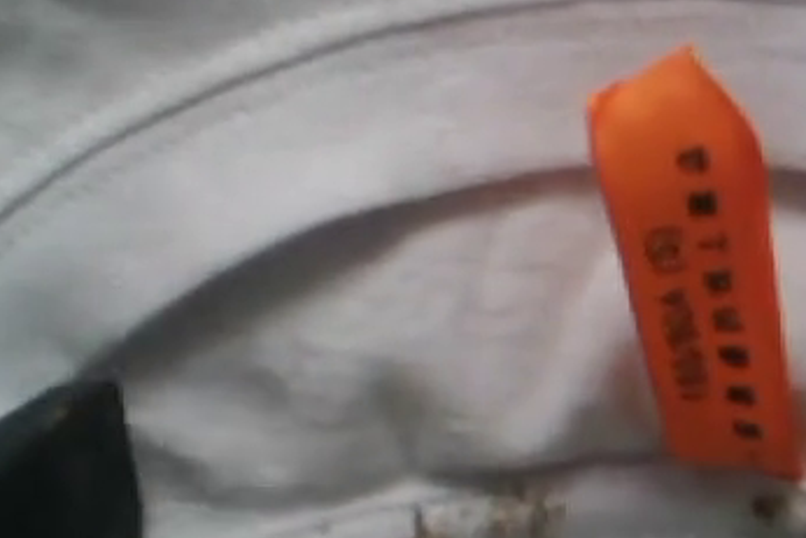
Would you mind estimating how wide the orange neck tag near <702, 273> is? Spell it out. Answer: Fourteen millimetres.
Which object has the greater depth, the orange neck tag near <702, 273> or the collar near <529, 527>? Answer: The collar.
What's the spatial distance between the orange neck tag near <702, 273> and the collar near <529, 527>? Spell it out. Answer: Thirty-nine millimetres.
